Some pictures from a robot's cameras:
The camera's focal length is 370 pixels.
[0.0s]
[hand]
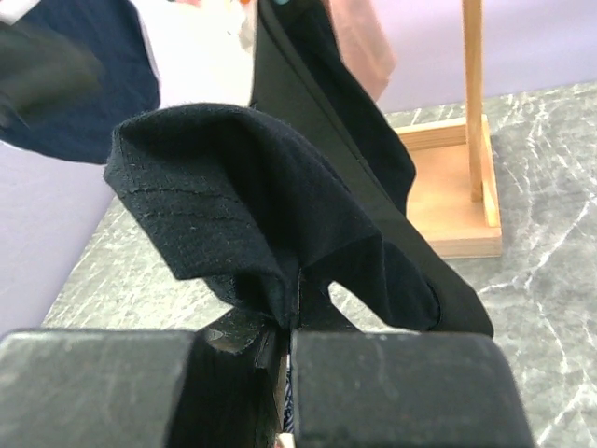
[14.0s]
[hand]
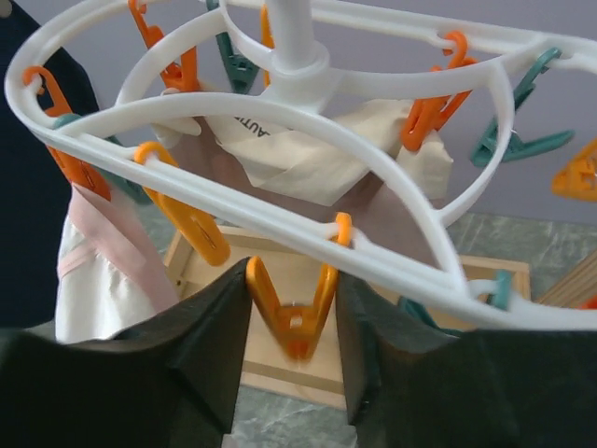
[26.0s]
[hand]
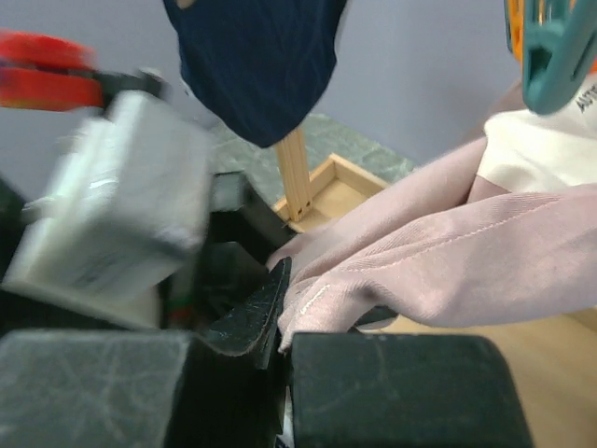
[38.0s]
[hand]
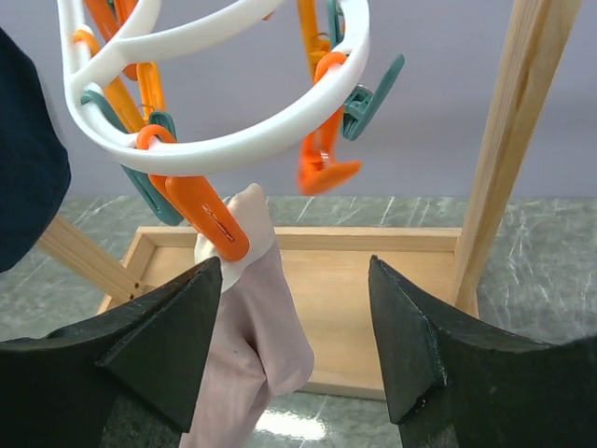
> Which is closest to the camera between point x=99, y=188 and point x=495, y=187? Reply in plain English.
Looking at point x=99, y=188 and point x=495, y=187, the camera sits closer to point x=495, y=187.
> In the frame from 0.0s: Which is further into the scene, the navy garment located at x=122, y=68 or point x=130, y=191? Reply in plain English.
Between the navy garment located at x=122, y=68 and point x=130, y=191, the one lying at greater depth is the navy garment located at x=122, y=68.
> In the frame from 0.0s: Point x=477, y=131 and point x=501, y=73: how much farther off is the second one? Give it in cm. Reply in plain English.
The depth gap between point x=477, y=131 and the farther point x=501, y=73 is 20.0 cm.
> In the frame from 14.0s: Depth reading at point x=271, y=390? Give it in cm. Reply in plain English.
The depth of point x=271, y=390 is 50.0 cm.
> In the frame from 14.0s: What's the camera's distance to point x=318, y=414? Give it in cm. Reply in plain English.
The range from the camera to point x=318, y=414 is 51.8 cm.
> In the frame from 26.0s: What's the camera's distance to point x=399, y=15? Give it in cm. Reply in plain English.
From the lens, point x=399, y=15 is about 56.3 cm away.
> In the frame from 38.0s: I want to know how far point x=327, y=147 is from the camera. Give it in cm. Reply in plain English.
The scene depth at point x=327, y=147 is 15.7 cm.
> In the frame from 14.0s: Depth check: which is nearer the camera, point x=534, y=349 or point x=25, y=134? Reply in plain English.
Comparing point x=534, y=349 with point x=25, y=134, the nearer to the camera is point x=534, y=349.
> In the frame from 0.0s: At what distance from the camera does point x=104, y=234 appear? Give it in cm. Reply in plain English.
The camera sees point x=104, y=234 at a depth of 88.9 cm.
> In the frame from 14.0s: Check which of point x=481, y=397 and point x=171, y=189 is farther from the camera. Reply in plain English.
Between point x=481, y=397 and point x=171, y=189, the object deeper in the scene is point x=171, y=189.
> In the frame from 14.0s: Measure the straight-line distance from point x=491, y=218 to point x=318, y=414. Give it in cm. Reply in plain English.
As the crow flies, point x=491, y=218 to point x=318, y=414 is 41.5 cm.
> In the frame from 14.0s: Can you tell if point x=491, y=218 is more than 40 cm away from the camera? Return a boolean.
True
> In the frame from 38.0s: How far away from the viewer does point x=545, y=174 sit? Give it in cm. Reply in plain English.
Point x=545, y=174 is at a depth of 57.1 cm.
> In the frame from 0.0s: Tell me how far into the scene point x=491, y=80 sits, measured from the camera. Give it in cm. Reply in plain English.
The distance from the camera to point x=491, y=80 is 66.4 cm.
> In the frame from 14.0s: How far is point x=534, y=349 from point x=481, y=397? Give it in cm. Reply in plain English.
The distance of point x=534, y=349 from point x=481, y=397 is about 0.7 cm.
